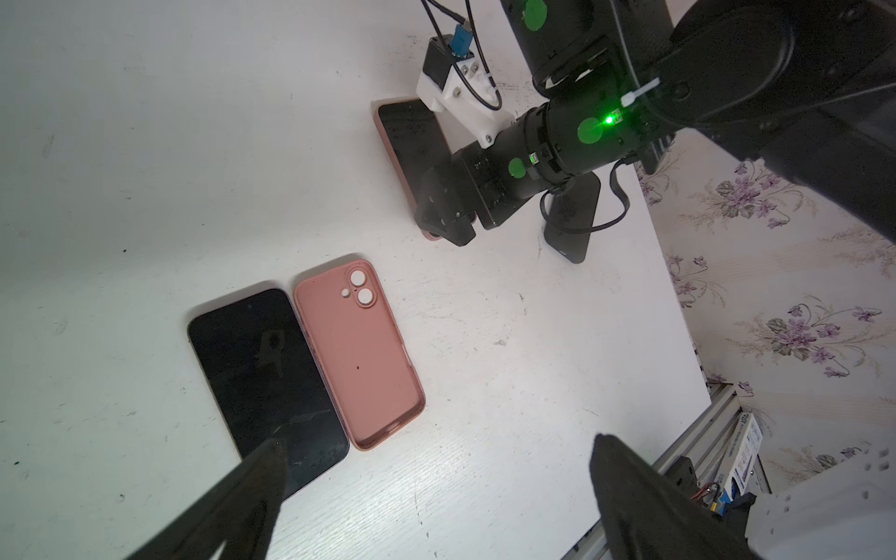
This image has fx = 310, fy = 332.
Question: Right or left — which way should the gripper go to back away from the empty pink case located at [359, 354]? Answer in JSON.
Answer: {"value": "right"}

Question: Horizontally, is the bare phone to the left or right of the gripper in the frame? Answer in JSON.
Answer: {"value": "left"}

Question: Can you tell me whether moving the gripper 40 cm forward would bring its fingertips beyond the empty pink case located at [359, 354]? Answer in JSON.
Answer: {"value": true}

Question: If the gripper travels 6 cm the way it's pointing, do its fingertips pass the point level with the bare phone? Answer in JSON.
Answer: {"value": false}

